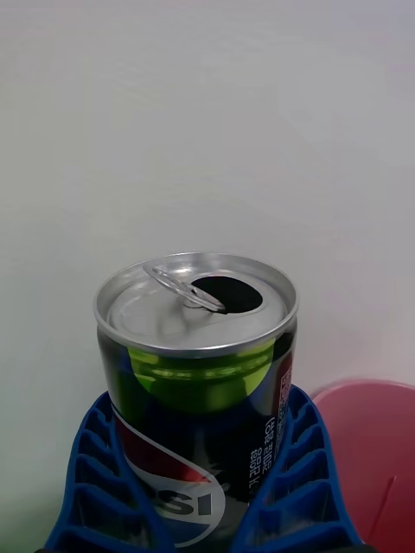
What's the range from the camera to pixel <290, 192> (mm)?
=> 212 mm from the camera.
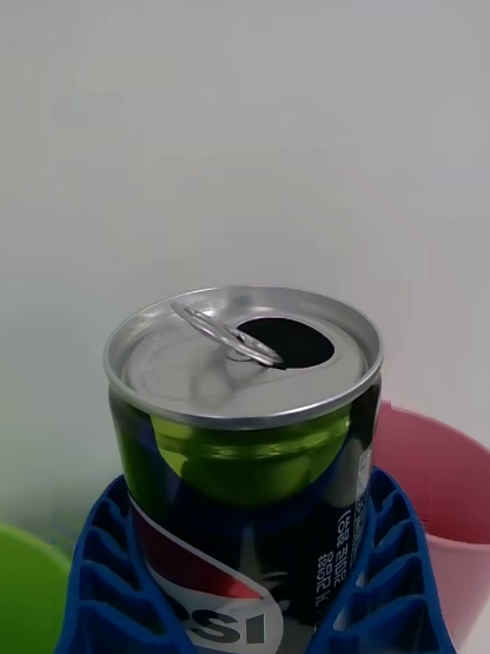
What's the range from the camera to pixel <17, 13> (mm)?
=> 188 mm from the camera.
